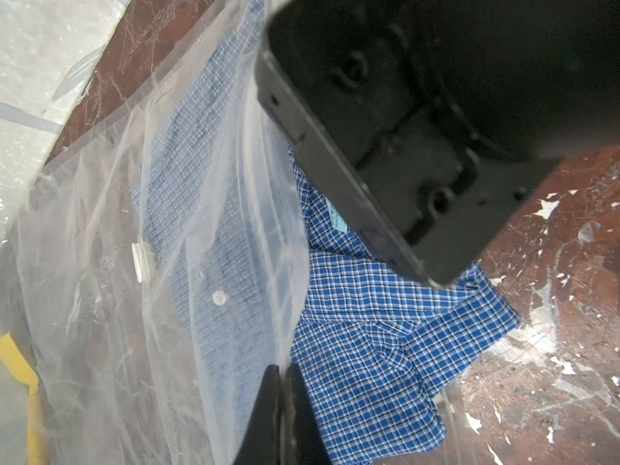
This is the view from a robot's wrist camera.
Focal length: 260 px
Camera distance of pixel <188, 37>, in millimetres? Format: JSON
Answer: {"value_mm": 245}
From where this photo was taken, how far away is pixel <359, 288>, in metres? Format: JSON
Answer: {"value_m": 0.182}
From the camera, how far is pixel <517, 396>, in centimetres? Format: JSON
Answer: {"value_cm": 18.3}
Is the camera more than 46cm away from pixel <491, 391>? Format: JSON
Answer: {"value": false}
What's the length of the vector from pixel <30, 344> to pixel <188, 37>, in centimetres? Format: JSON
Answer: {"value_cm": 51.0}
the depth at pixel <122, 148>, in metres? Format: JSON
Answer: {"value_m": 0.284}
